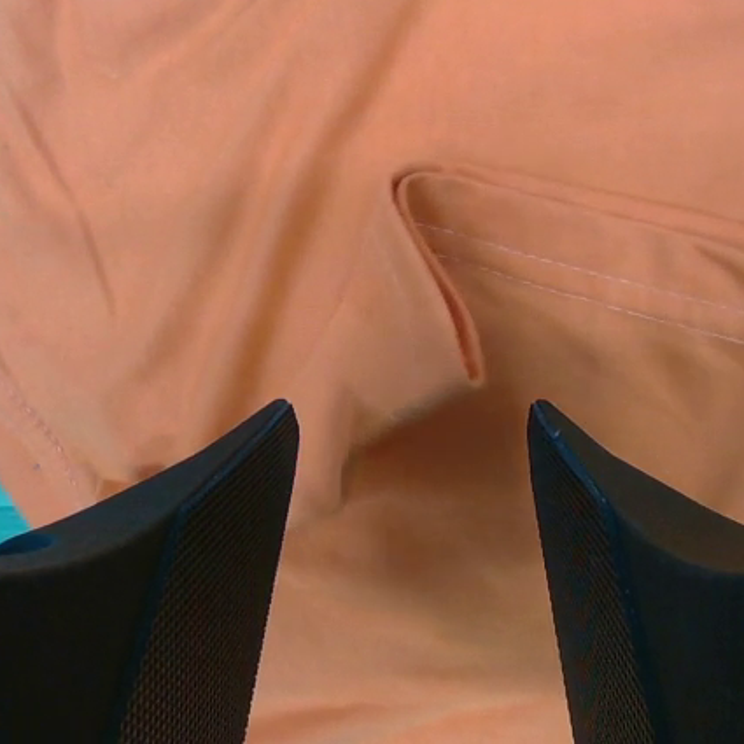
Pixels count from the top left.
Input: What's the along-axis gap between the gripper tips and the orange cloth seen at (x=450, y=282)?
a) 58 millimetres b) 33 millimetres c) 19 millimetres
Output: b
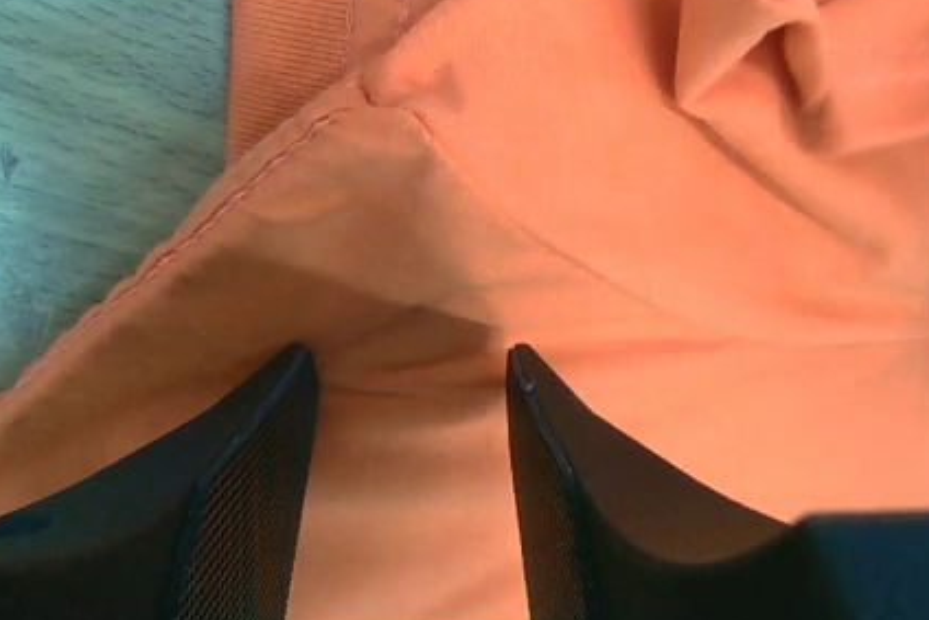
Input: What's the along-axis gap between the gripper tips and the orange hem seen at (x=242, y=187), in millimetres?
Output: 12 millimetres
